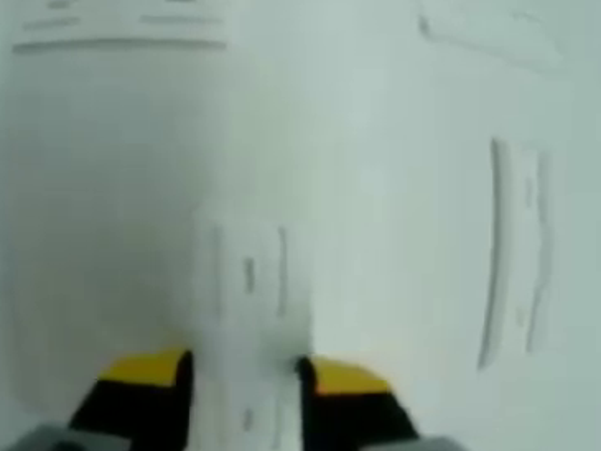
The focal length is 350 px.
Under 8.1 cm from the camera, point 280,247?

no

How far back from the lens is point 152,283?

11.6 cm

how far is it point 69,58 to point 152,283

9.8 cm

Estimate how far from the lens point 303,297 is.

12.0 cm

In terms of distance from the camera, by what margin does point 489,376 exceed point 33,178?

3.8 cm

